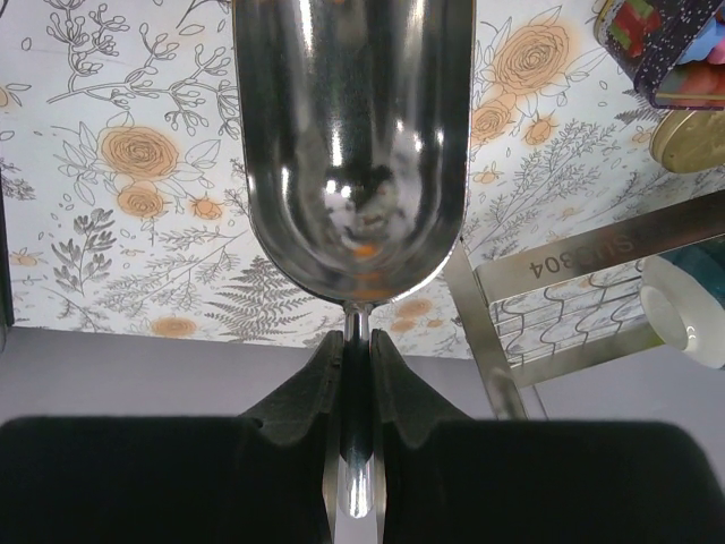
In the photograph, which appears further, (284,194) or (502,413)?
(502,413)

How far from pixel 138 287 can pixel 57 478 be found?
359mm

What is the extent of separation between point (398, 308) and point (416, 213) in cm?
35.2

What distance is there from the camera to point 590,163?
317 mm

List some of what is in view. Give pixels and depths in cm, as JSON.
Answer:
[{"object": "metal scoop", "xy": [352, 149], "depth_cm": 11.1}]

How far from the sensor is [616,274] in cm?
36.8

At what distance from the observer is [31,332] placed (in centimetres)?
42.3

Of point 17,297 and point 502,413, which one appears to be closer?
point 502,413

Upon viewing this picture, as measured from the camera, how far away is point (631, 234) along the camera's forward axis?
287 mm

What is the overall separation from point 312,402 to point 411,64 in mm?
81

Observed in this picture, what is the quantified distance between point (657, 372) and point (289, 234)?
68.5cm

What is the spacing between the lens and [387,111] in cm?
10.9

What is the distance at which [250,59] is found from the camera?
0.106 m

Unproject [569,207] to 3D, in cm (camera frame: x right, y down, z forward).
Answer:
(16.8, -5.6, 36.1)

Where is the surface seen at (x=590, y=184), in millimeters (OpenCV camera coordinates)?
(174, -71, 338)

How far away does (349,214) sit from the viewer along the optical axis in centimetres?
11.5

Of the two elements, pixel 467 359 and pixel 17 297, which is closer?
pixel 17 297

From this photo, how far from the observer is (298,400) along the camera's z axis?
8.3 centimetres
